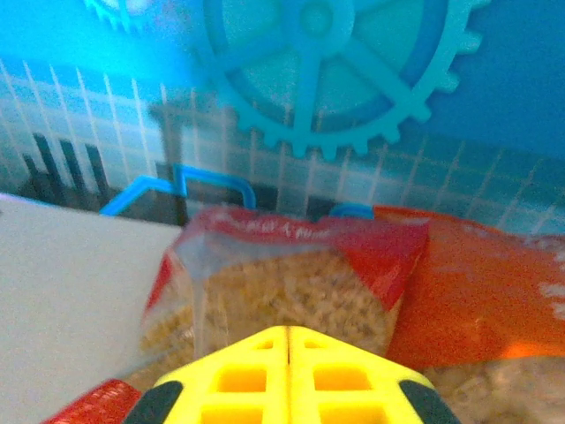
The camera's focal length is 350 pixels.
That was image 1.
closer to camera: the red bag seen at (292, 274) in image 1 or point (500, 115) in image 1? red bag seen at (292, 274) in image 1
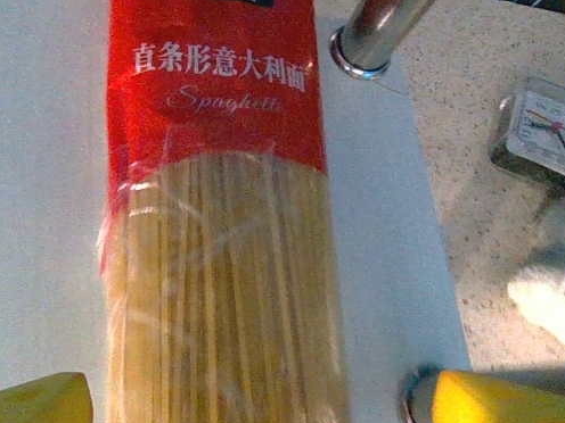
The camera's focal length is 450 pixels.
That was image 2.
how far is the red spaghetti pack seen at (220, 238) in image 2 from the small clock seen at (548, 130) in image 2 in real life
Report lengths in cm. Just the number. 25.8
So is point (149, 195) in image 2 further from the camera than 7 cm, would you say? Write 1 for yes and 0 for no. 1
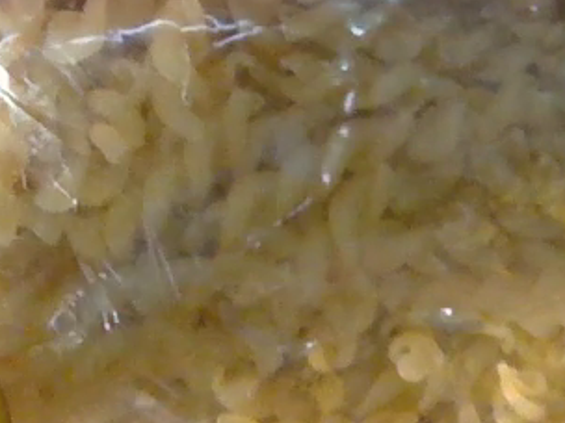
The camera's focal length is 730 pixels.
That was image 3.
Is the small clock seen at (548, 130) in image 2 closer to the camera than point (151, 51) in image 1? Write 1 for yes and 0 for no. 1
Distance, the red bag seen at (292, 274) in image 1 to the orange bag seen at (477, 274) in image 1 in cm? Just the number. 10.3
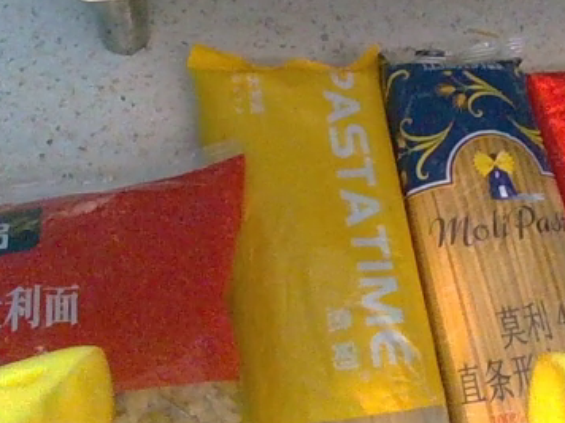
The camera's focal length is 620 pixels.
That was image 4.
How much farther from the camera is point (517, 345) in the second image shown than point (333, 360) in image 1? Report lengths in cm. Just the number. 19.3
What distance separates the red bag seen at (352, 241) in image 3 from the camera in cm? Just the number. 8.4
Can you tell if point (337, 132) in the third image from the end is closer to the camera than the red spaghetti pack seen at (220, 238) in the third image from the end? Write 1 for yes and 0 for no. 0
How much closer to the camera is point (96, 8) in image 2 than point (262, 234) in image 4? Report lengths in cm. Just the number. 5.2
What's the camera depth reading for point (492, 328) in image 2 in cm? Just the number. 26.2
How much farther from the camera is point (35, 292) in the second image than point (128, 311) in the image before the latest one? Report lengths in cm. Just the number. 5.2
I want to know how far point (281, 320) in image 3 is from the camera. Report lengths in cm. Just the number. 8.8
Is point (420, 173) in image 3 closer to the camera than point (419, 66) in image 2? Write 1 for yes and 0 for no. 1
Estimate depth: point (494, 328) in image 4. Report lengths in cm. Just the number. 23.3
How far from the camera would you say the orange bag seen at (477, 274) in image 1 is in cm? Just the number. 19.1
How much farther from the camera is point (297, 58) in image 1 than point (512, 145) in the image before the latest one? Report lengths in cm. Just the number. 26.6
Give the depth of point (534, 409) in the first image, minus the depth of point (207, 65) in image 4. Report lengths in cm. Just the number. -11.1
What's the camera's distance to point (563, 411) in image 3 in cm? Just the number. 9.0
